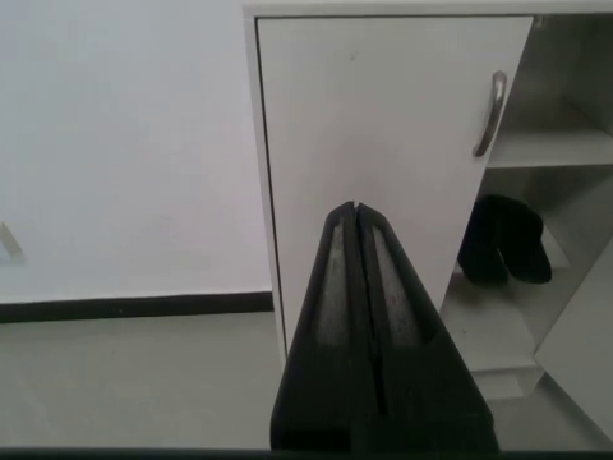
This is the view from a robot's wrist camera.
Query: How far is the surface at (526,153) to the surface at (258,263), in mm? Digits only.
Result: 572
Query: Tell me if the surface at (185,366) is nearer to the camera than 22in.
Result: no
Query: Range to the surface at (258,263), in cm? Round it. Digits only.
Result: 91
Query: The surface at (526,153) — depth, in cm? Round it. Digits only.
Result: 53
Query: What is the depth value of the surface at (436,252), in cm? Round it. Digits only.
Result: 54
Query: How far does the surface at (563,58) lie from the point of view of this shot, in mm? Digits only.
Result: 653
